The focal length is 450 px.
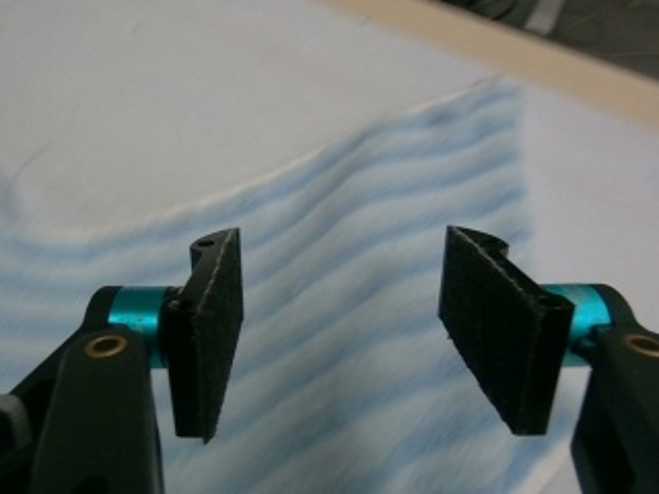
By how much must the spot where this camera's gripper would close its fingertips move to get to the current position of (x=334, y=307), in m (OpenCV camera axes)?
(0.001, 0.018, 0.070)

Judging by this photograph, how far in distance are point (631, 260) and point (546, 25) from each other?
1.505m

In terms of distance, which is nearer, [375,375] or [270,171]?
[375,375]

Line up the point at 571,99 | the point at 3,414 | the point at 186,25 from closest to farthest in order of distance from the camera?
the point at 3,414 → the point at 571,99 → the point at 186,25

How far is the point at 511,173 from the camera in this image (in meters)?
0.227

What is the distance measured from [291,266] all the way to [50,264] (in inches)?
4.12

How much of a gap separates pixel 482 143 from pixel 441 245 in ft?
0.233

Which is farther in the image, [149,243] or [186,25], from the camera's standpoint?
[186,25]

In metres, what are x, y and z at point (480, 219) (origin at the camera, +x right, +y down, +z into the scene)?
(0.069, -0.013, 0.211)

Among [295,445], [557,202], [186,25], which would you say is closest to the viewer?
[295,445]

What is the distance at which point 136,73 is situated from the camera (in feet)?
0.841

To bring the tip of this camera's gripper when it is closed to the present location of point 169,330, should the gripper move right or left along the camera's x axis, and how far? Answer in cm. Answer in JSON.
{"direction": "left", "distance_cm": 2.6}

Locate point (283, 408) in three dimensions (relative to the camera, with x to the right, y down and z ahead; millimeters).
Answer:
(-17, 58, 160)

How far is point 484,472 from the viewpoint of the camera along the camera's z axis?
15.4 centimetres

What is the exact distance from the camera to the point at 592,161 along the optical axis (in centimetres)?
23.4

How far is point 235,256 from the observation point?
0.351ft

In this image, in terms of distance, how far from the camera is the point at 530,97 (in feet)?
0.848

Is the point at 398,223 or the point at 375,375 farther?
the point at 398,223

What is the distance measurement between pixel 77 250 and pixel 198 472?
10.9 cm

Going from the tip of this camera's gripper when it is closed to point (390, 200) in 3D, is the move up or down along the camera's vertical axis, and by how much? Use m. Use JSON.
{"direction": "up", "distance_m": 0.028}

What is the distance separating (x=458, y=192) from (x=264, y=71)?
134mm

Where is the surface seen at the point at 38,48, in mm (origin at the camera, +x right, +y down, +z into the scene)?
(-182, -125, 265)

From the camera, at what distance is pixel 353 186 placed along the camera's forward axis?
21.8cm

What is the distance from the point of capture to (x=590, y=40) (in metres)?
1.437

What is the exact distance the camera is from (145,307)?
0.076 m

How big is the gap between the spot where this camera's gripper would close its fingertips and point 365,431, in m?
0.075
